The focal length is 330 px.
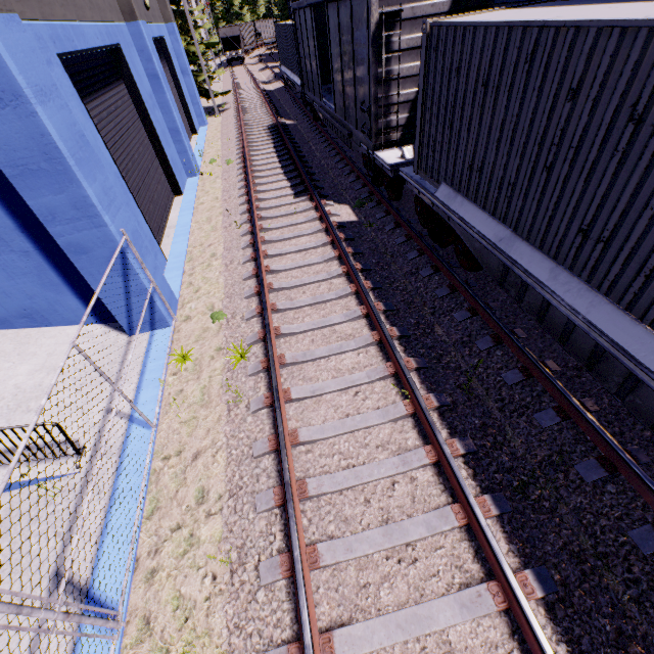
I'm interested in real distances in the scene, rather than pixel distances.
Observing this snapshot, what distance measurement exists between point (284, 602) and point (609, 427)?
4685 millimetres

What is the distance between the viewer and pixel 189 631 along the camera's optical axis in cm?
356

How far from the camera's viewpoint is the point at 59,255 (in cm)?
619

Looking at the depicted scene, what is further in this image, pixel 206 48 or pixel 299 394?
pixel 206 48

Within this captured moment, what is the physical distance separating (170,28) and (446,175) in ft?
69.1

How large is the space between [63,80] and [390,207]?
25.4ft

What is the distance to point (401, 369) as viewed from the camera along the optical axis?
5.36m

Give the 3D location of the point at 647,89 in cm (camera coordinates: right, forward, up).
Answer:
(290, 296, 215)

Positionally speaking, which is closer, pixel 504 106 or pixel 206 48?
pixel 504 106

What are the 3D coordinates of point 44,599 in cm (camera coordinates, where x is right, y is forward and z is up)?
(-243, 281, -234)

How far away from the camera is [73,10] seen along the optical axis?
725cm

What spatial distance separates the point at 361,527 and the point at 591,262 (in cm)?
423

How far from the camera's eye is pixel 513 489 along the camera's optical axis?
13.5ft

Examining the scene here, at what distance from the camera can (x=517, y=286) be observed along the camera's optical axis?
514 centimetres

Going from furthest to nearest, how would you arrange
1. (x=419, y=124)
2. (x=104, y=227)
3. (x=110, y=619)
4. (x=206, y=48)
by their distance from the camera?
(x=206, y=48) → (x=419, y=124) → (x=104, y=227) → (x=110, y=619)

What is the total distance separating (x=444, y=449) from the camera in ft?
13.9

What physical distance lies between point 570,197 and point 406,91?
6.35m

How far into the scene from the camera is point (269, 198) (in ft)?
37.4

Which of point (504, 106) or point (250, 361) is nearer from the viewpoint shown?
point (504, 106)

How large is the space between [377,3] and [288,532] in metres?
10.2

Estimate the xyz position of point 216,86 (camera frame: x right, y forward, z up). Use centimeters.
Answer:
(-1205, 3553, 2615)

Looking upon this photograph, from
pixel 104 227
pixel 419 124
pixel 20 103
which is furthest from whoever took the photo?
pixel 419 124

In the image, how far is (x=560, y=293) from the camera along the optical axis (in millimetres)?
4234
